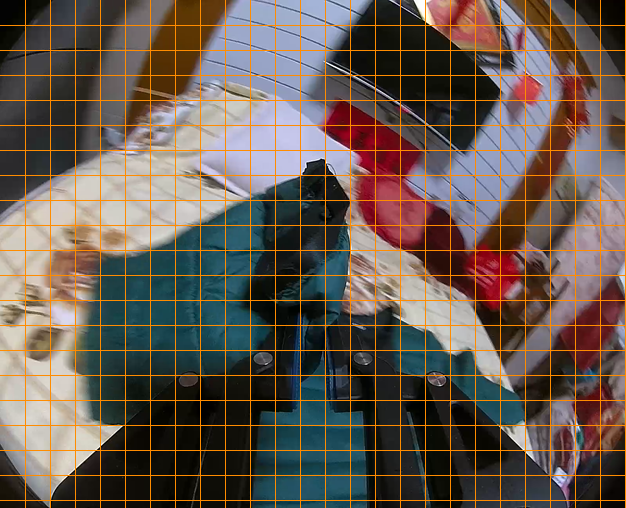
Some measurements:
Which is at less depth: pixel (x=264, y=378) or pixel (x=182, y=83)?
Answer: Pixel (x=264, y=378).
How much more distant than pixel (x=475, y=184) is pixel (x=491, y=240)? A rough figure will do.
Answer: Around 17 cm.
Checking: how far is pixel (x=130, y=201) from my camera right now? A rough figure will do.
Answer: Around 38 cm.
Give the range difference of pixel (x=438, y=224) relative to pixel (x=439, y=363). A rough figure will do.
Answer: Around 71 cm.
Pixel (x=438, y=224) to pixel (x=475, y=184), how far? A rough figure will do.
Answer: Around 35 cm.
